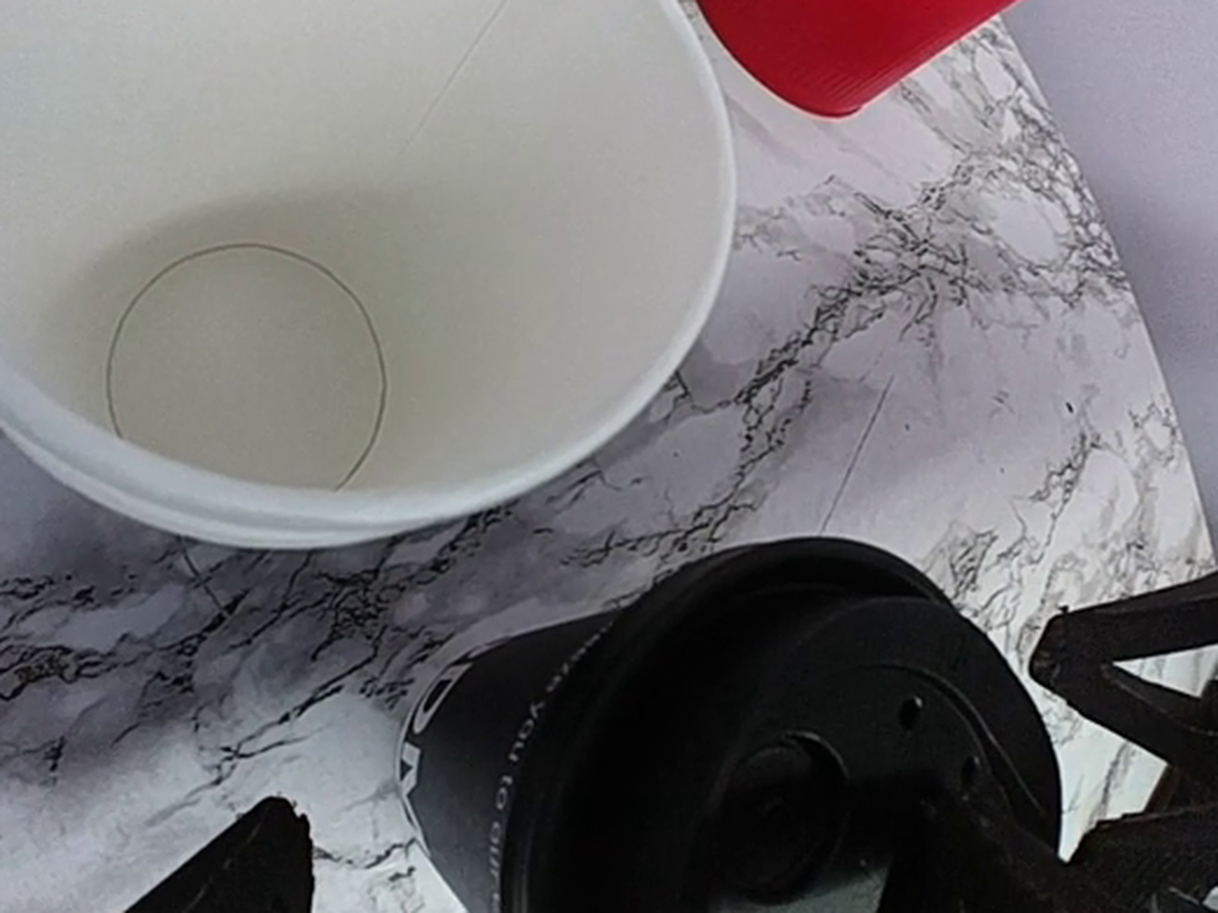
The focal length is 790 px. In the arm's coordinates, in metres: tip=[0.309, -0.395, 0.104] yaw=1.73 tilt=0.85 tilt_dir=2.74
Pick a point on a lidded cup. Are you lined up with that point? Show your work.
Lidded cup: pixel (527, 797)
Going straight down, the gripper lands at: (615, 846)
Offset right in the picture ≈ -0.016 m
Offset up in the picture ≈ 0.010 m
Picture right, in the arm's axes = (cos(yaw), sin(yaw)) = (cos(1.73), sin(1.73)) = (-0.159, 0.987)
Picture up, in the arm's axes = (-sin(yaw), cos(yaw)) = (-0.987, -0.159)
Move = offset right × picture right + offset up × picture up = -0.016 × (-0.159, 0.987) + 0.010 × (-0.987, -0.159) = (-0.007, -0.017) m
Goal = tip + move = (0.309, -0.395) + (-0.007, -0.017) = (0.302, -0.412) m
Distance to move = √((-0.007)² + (-0.017)²) = 0.018 m
Lined up (within 0.02 m)? 0.018 < 0.02, so yes
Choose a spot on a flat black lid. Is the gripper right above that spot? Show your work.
Flat black lid: pixel (827, 774)
Going straight down, the gripper lands at: (615, 846)
Offset right in the picture ≈ 0.017 m
Offset up in the picture ≈ 0.009 m
Picture right, in the arm's axes = (cos(yaw), sin(yaw)) = (cos(1.73), sin(1.73)) = (-0.159, 0.987)
Picture up, in the arm's axes = (-sin(yaw), cos(yaw)) = (-0.987, -0.159)
Move = offset right × picture right + offset up × picture up = 0.017 × (-0.159, 0.987) + 0.009 × (-0.987, -0.159) = (-0.012, 0.015) m
Goal = tip + move = (0.309, -0.395) + (-0.012, 0.015) = (0.297, -0.380) m
Distance to move = √((-0.012)² + 0.015²) = 0.019 m
Lined up (within 0.02 m)? 0.019 < 0.02, so yes
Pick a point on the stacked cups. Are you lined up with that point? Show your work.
Stacked cups: pixel (303, 189)
Going straight down, the gripper lands at: (615, 846)
Offset right in the picture ≈ -0.040 m
Offset up in the picture ≈ 0.112 m
Picture right, in the arm's axes = (cos(yaw), sin(yaw)) = (cos(1.73), sin(1.73)) = (-0.159, 0.987)
Picture up, in the arm's axes = (-sin(yaw), cos(yaw)) = (-0.987, -0.159)
Move = offset right × picture right + offset up × picture up = -0.040 × (-0.159, 0.987) + 0.112 × (-0.987, -0.159) = (-0.104, -0.057) m
Goal = tip + move = (0.309, -0.395) + (-0.104, -0.057) = (0.205, -0.452) m
Distance to move = √((-0.104)² + (-0.057)²) = 0.119 m
Lined up (within 0.02 m)? 0.119 ≥ 0.02, so no
